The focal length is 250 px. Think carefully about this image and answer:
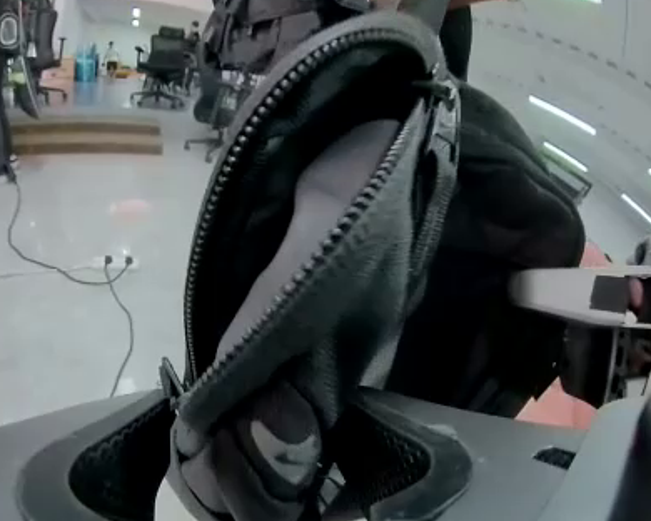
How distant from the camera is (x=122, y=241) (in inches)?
36.78

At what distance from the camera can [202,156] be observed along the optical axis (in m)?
2.057

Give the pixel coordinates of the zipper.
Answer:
(197, 261)

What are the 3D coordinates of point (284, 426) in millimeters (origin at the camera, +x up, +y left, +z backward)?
(-56, 11, -75)

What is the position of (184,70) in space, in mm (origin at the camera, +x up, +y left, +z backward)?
(2237, 1461, -2202)

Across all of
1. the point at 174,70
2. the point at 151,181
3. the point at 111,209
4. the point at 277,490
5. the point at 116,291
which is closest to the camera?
the point at 277,490

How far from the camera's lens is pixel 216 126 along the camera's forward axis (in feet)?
6.703

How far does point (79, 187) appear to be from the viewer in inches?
41.05

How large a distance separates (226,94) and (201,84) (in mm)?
243

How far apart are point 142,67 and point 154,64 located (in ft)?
0.473

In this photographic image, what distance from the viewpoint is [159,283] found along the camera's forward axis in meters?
0.883

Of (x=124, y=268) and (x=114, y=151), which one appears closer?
(x=124, y=268)

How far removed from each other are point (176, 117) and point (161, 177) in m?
1.425

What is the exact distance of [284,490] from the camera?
7.3 centimetres

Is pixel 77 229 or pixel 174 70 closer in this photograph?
pixel 77 229

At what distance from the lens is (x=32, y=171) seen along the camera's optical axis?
927mm

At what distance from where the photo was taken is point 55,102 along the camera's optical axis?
1.531 meters

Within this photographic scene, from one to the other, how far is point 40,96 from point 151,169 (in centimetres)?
219.3
